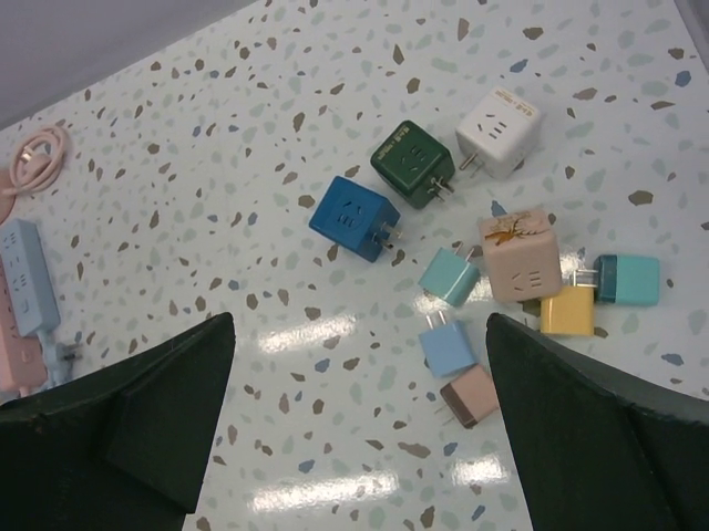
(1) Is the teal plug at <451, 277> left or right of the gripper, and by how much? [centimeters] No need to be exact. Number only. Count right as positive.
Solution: 8
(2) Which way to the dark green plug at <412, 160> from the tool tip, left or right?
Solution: right
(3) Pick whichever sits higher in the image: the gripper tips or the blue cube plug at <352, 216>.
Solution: The blue cube plug at <352, 216>.
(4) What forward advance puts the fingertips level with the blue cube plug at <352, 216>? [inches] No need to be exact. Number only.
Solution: 9
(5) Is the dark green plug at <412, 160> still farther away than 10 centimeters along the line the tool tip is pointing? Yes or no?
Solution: Yes.
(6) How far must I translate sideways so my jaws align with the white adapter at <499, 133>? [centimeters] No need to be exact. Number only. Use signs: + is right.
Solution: 12
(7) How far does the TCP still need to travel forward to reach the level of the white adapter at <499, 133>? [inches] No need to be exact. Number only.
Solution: 10
